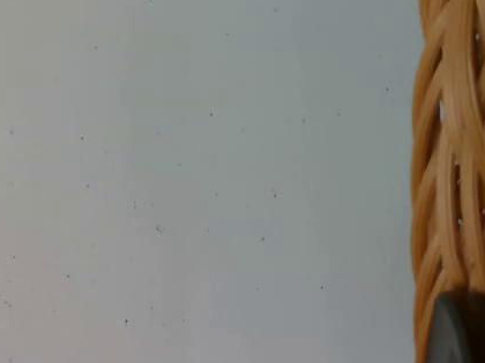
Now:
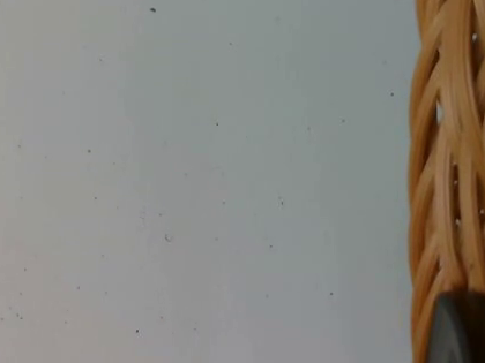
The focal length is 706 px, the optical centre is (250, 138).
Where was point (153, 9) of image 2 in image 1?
[147, 1]
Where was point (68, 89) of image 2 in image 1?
[61, 79]
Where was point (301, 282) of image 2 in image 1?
[291, 278]
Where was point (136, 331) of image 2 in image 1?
[125, 322]
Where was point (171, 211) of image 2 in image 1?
[162, 203]
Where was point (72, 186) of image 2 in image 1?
[63, 176]
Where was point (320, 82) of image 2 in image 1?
[314, 78]
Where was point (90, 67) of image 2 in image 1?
[84, 57]
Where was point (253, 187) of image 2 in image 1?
[245, 181]
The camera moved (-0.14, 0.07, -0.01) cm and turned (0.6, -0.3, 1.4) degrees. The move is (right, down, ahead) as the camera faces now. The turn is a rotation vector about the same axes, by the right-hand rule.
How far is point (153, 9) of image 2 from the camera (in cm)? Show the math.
Match in image 1: (147, 1)
Lens distortion: small
With the camera's turn undone = (147, 1) rotated by (-0.6, 0.3, -1.4) degrees = (148, 11)
Parallax in x = 148 − 153 = -5 px, too small to triangulate
Estimated depth ≈ 24.8 cm
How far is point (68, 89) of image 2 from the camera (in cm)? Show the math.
Match in image 1: (61, 79)
Lens distortion: small
With the camera's turn undone = (61, 79) rotated by (-0.6, 0.3, -1.4) degrees = (64, 91)
Parallax in x = 64 − 68 = -4 px, too small to triangulate
Estimated depth ≈ 23.9 cm
